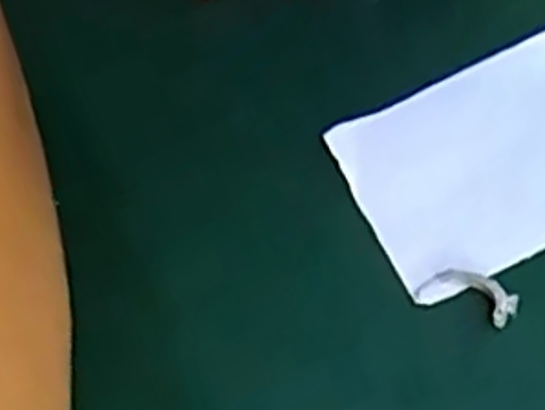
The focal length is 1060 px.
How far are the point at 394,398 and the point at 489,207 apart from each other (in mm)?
52

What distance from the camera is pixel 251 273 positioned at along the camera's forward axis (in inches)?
10.52

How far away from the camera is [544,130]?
26.5 centimetres

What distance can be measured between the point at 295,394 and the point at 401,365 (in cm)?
2.6

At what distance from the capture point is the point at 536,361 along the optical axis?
0.24 meters

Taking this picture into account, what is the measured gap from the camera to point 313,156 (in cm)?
27.1

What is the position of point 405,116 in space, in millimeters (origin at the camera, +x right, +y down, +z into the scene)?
(34, -23, 270)

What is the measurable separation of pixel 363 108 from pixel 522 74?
4.2 centimetres

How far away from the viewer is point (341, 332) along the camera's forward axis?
252 millimetres

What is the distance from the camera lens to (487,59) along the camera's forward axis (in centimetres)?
27.5

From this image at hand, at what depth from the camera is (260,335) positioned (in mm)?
257

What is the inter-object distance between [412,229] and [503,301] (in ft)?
0.09

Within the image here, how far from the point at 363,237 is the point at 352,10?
6.6 centimetres

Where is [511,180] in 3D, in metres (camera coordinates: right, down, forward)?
(0.059, -0.006, 0.258)

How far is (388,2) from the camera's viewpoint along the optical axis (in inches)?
11.33

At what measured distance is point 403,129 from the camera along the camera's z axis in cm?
26.8

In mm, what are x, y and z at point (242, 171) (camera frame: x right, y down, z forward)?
(-8, -9, 278)
